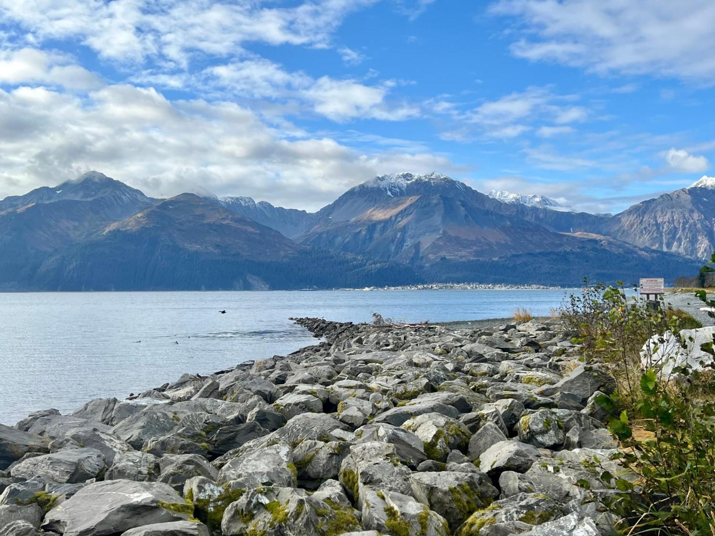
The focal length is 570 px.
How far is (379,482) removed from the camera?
5918mm

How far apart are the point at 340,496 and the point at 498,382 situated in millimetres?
6054

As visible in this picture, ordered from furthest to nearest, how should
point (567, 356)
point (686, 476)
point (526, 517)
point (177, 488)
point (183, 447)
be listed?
1. point (567, 356)
2. point (183, 447)
3. point (177, 488)
4. point (526, 517)
5. point (686, 476)

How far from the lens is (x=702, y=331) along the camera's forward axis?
8.98m

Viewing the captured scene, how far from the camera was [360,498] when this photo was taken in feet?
19.0

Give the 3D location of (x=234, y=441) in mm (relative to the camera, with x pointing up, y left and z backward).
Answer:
(-2592, 1834, -8562)

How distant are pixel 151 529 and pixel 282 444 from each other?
97.8 inches

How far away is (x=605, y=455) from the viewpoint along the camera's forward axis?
20.5 feet

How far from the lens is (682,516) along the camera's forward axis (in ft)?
13.3

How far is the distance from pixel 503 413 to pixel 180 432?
15.7 feet

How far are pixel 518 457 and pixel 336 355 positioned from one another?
1327 centimetres

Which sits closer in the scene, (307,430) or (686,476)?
(686,476)

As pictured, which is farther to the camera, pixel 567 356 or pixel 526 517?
pixel 567 356

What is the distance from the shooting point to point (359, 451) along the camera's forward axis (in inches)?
262

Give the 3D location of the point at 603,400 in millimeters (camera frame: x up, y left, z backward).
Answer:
(-902, -1679, -3904)

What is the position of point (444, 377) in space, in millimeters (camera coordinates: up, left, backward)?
(-2207, -1752, -11586)

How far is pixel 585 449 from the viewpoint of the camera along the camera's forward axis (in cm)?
667

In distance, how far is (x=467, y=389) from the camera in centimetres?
1037

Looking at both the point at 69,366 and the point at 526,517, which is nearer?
the point at 526,517

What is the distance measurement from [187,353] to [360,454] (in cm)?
3448

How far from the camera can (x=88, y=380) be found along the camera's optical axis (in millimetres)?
28016

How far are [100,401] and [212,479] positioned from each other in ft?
29.6

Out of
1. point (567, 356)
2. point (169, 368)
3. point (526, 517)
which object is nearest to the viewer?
point (526, 517)
